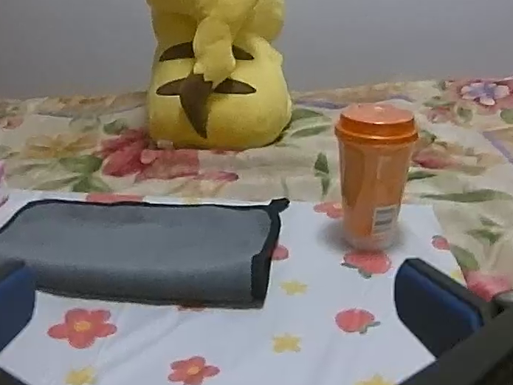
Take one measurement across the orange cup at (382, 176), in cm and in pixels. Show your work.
Physical size ≈ 6.6 cm
Edges: (339, 176), (406, 176)
Size in pixels = 406 − 339 = 67 px
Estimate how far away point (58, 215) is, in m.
0.609
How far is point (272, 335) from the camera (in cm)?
41.1
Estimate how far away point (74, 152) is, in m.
0.917
